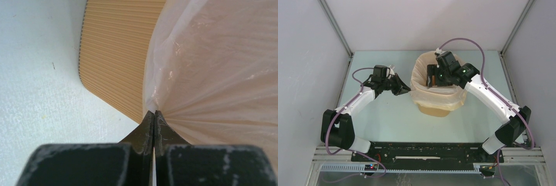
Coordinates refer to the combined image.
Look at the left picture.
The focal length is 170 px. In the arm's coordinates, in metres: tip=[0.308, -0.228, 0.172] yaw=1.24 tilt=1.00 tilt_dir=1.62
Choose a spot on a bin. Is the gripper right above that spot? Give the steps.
Bin: at (111, 58)
Where the gripper would land: (57, 71)
Offset right in the image ~ 0.034 m
Offset up in the image ~ 0.023 m
Image right, in the arm's axes = (cos(yaw), sin(yaw)) = (cos(1.24), sin(1.24)) = (0.325, 0.946)
Image up, in the arm's axes = (-sin(yaw), cos(yaw)) = (-0.946, 0.325)
Move = offset right * image right + offset up * image up = 0.034 * (0.325, 0.946) + 0.023 * (-0.946, 0.325) = (-0.011, 0.040) m
New position = tip + move = (0.308, -0.228) + (-0.011, 0.040) = (0.297, -0.188) m
Distance to move = sqrt((-0.011)**2 + 0.040**2) = 0.041 m
Lined up (within 0.02 m)? 0.041 >= 0.02, so no
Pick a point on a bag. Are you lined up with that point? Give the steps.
Bag: at (238, 73)
Where the gripper would land: (57, 71)
Offset right in the image ~ 0.080 m
Offset up in the image ~ 0.021 m
Image right, in the arm's axes = (cos(yaw), sin(yaw)) = (cos(1.24), sin(1.24)) = (0.325, 0.946)
Image up, in the arm's axes = (-sin(yaw), cos(yaw)) = (-0.946, 0.325)
Move = offset right * image right + offset up * image up = 0.080 * (0.325, 0.946) + 0.021 * (-0.946, 0.325) = (0.006, 0.083) m
New position = tip + move = (0.308, -0.228) + (0.006, 0.083) = (0.314, -0.145) m
Distance to move = sqrt(0.006**2 + 0.083**2) = 0.083 m
Lined up (within 0.02 m)? 0.083 >= 0.02, so no
